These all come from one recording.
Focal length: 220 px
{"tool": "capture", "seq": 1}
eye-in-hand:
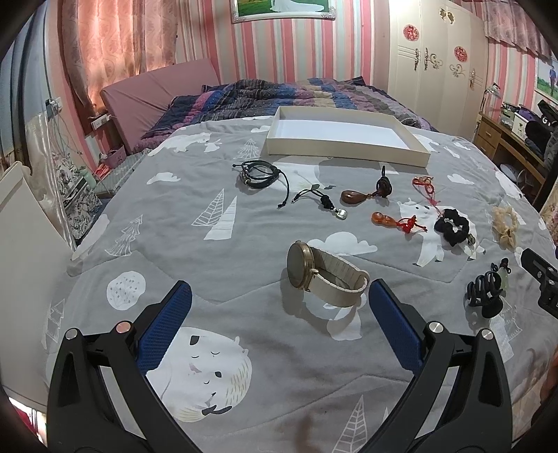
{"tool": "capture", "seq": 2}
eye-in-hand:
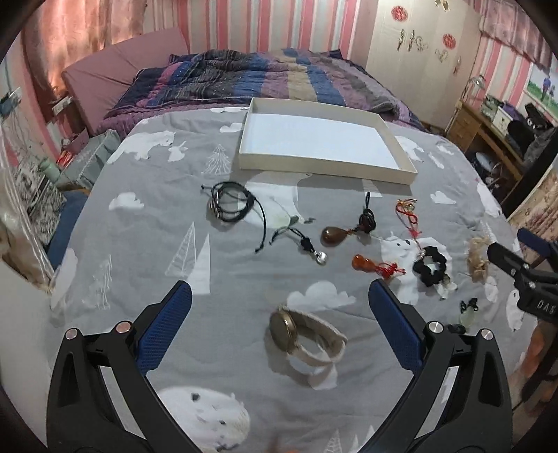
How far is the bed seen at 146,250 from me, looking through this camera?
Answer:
9.7 inches
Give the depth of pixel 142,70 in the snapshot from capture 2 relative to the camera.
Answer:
45.0 inches
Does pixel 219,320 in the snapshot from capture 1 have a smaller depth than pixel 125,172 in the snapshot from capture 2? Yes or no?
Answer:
Yes
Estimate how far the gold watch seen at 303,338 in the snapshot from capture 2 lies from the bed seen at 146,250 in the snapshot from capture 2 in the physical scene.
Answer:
8.8 inches
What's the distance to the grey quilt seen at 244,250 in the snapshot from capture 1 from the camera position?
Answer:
9.3 inches
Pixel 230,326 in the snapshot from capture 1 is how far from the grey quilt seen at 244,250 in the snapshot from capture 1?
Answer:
3.4 inches
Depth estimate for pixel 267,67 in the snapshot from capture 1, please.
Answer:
94.9 inches
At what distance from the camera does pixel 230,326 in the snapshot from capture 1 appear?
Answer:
6.9 inches
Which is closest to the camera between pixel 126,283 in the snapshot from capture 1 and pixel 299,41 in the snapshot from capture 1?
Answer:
Pixel 126,283 in the snapshot from capture 1
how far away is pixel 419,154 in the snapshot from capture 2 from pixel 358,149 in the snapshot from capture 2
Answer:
7.6 inches
